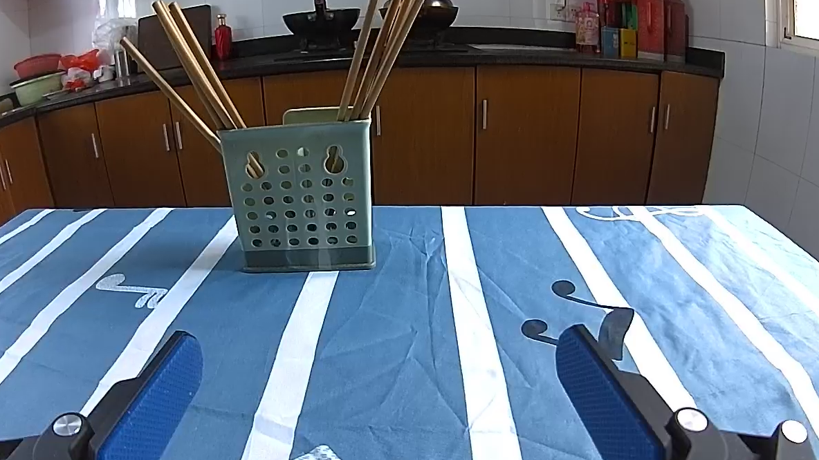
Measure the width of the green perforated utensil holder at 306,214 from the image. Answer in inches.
Looks like 4.9 inches.
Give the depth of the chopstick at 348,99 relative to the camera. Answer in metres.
The chopstick at 348,99 sits about 0.322 metres away.
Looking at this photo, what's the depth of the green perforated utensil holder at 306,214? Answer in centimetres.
Estimated at 37.1 centimetres.
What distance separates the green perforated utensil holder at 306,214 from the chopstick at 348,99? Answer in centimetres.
11.0 centimetres or so.
